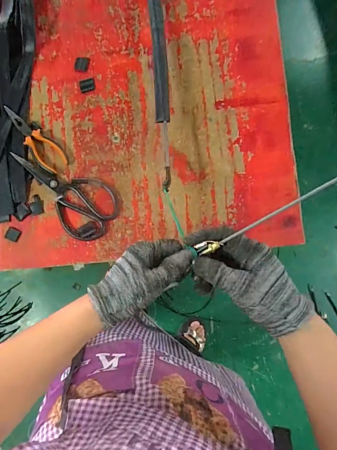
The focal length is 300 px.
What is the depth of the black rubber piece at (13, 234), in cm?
57.5
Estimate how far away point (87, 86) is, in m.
0.578
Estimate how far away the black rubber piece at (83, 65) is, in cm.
59.1
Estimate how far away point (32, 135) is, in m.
0.560
